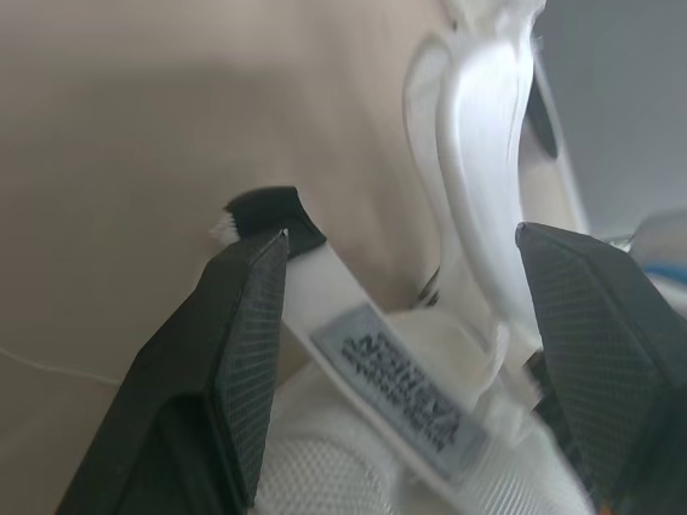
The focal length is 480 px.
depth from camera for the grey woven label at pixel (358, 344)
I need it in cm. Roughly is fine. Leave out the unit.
9

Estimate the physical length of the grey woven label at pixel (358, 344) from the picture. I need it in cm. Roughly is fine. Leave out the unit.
4

